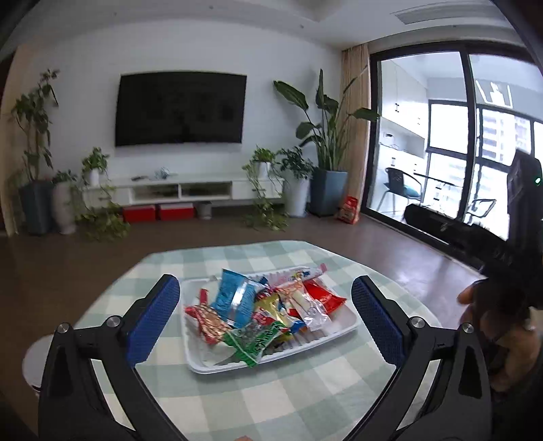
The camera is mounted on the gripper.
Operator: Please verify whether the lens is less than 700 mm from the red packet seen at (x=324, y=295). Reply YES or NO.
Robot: YES.
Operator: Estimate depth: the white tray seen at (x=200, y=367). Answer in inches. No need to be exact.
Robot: Around 9 in.
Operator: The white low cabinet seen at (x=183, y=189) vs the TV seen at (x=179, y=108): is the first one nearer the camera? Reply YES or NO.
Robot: NO.
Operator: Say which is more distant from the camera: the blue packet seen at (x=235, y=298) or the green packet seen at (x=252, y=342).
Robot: Looks like the blue packet.
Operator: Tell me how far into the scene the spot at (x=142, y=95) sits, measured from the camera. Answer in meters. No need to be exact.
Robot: Depth: 1.58 m.
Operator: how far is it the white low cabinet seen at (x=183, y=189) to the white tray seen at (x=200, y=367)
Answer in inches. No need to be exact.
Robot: About 97 in apart.
